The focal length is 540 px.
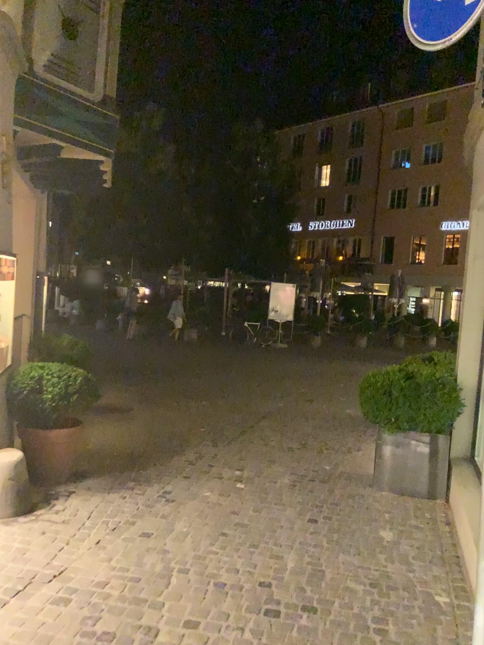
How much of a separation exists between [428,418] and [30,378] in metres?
3.34

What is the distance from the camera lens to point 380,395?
4918 mm

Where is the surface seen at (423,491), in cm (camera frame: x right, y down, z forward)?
(160, 154, 471)

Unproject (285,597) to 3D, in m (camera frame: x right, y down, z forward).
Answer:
(0.24, 1.54, 2.93)

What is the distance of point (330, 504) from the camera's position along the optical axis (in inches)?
172

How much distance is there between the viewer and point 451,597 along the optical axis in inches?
120

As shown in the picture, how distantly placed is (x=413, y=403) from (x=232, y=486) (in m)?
1.73

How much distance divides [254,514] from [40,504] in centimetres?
162

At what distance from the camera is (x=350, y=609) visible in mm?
2857

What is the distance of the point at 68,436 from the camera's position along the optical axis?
4539 millimetres

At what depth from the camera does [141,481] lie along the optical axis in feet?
15.3

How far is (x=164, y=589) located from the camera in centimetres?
295

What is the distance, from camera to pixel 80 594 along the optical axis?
2.85 meters

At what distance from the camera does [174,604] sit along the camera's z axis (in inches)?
111

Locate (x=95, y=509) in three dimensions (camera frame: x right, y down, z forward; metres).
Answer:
(-1.09, 1.45, 4.03)
